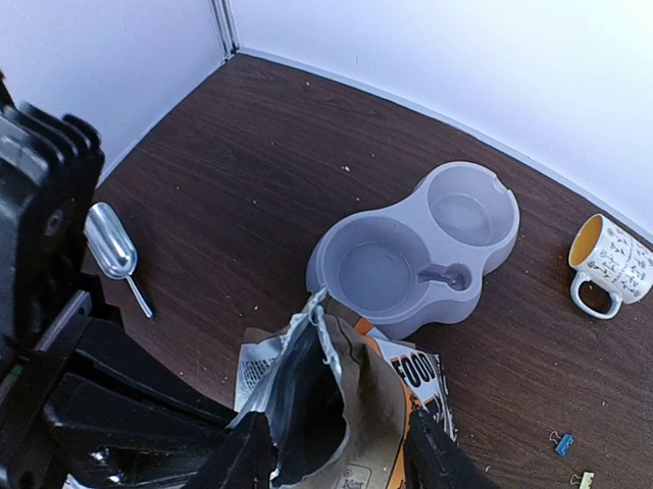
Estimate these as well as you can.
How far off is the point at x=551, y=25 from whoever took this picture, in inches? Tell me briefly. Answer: About 13.2 in.
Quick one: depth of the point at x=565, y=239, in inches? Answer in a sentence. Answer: The depth is 17.6 in.
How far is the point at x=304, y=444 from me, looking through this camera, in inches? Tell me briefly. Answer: 4.6 in from the camera.
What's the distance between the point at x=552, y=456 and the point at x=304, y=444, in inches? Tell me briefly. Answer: Around 15.7 in, point to point.
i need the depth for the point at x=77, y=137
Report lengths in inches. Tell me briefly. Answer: Close to 2.2 in.
